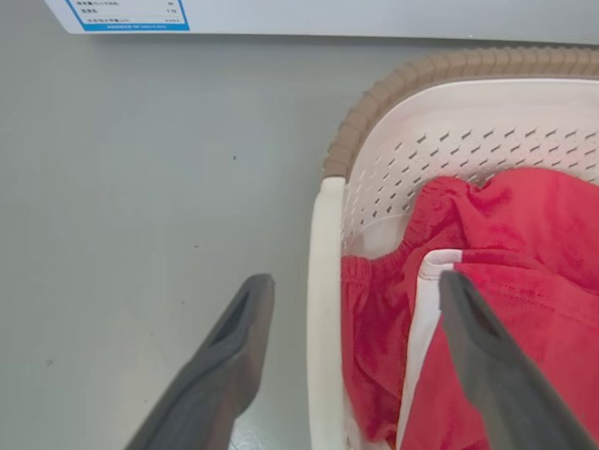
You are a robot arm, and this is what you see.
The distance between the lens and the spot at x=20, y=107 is 36.0 cm.
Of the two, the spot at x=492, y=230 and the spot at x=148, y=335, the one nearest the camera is the spot at x=492, y=230.
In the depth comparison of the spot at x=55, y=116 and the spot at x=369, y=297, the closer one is the spot at x=369, y=297.
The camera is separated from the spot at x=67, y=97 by 36.1 cm.
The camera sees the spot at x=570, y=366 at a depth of 20.3 cm.
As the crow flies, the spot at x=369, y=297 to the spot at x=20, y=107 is 30.9 cm.
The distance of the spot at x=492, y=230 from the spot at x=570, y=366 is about 8.9 cm.
